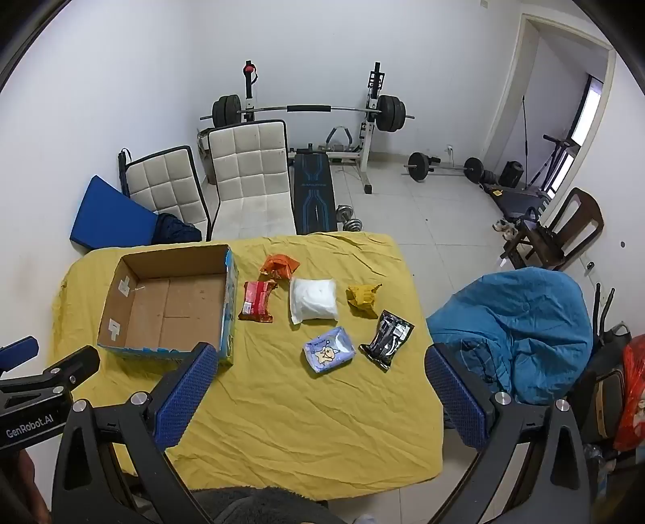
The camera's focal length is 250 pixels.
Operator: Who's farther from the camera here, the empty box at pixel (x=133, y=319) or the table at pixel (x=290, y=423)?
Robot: The empty box is the more distant one.
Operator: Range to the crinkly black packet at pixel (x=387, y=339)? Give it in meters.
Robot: Estimated at 0.532 m.
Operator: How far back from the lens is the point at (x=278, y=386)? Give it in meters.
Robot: Close to 0.480 m.
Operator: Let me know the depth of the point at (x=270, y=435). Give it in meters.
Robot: Close to 0.418 m.
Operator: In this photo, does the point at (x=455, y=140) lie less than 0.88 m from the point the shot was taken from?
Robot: No.
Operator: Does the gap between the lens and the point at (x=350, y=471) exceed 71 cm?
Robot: No.
